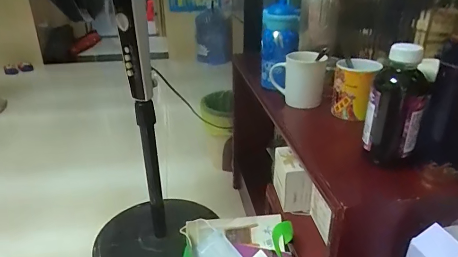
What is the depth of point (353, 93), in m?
0.65
